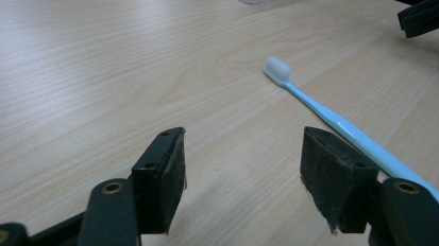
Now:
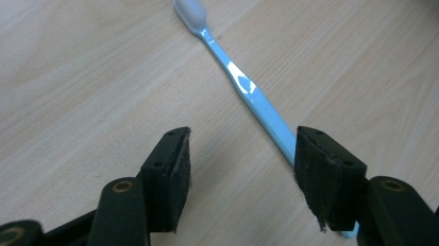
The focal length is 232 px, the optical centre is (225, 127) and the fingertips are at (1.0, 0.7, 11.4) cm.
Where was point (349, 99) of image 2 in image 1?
[422, 134]
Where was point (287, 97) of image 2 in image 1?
[365, 126]
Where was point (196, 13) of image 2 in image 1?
[285, 69]
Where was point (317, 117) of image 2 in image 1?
[398, 142]
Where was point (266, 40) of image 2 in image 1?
[334, 92]
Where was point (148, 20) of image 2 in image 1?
[246, 77]
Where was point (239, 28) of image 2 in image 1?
[313, 84]
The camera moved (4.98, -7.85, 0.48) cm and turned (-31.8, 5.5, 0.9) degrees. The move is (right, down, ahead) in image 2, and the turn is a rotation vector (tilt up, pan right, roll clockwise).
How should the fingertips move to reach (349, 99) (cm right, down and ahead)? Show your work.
Match in image 1: (422, 134)
Lens distortion: small
Without the rotation = (422, 134) rotated by (31.8, -5.5, -0.9) degrees = (411, -6)
Parallax in y = -6 - 99 = -105 px
Pixels from centre = -6 - 127 = -133 px
Depth = (focal length * move down - pixels from centre * move ahead) / parallax = (232 * (-7.85) - (-133) * 0.48) / (-105) = (-1821.2 - (-63.84)) / (-105) = -1757.36 / (-105) = 16.7 cm
Right of the camera = (x - centre x) * depth / focal length = (349 - 225) * 16.7 / 232 = 8.9 cm
Down from the camera = (y - centre y) * depth / focal length = (99 - 127) * 16.7 / 232 = -2.0 cm
From the fingertips = (right, down, depth) - fingertips = (8.9, -2.0, 16.7) - (1.0, 0.7, 11.4) = (7.9, -2.7, 5.3) cm
Would closing now pinch that exact spot? no
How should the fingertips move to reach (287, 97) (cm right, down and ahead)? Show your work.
Match in image 1: (365, 126)
Lens distortion: small
Without the rotation = (365, 126) rotated by (31.8, -5.5, -0.9) degrees = (356, -16)
Parallax in y = -16 - 97 = -113 px
Pixels from centre = -16 - 127 = -143 px
Depth = (focal length * move down - pixels from centre * move ahead) / parallax = (232 * (-7.85) - (-143) * 0.48) / (-113) = (-1821.2 - (-68.64)) / (-113) = -1752.56 / (-113) = 15.5 cm
Right of the camera = (x - centre x) * depth / focal length = (287 - 225) * 15.5 / 232 = 4.1 cm
Down from the camera = (y - centre y) * depth / focal length = (97 - 127) * 15.5 / 232 = -2.0 cm
From the fingertips = (right, down, depth) - fingertips = (4.1, -2.0, 15.5) - (1.0, 0.7, 11.4) = (3.1, -2.7, 4.1) cm
Would closing now pinch that exact spot? no
